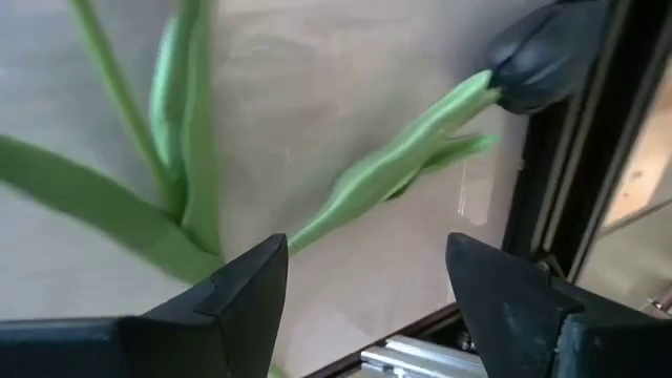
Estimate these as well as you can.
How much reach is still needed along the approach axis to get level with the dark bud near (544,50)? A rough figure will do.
About 3 cm.
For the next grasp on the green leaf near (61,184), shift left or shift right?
Left.
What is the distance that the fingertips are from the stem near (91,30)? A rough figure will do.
About 10 cm.
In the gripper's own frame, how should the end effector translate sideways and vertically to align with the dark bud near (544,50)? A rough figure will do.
6 cm to the right / 6 cm up.
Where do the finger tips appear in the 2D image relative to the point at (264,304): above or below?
Above.
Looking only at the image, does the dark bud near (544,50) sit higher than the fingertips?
Yes.
